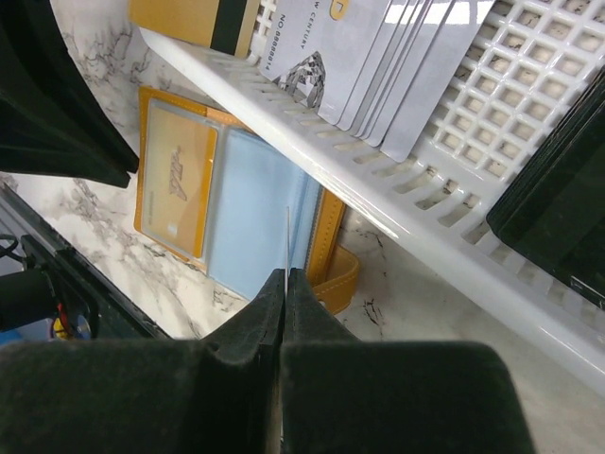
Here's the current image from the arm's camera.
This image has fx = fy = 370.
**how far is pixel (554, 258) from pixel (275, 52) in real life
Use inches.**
5.5 inches.

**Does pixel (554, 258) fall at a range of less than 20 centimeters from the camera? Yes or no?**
Yes.

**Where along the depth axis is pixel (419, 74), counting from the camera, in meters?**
0.134 meters.

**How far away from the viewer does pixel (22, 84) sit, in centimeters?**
18.1 centimeters.

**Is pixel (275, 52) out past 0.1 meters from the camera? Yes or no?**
Yes.

